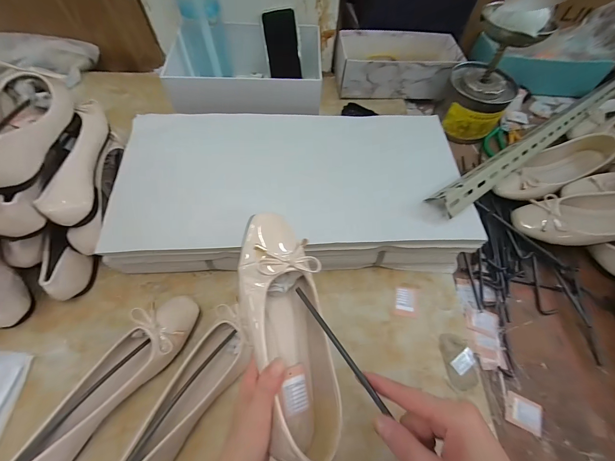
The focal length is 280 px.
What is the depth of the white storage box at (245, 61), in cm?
59.8
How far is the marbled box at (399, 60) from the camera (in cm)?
66.4
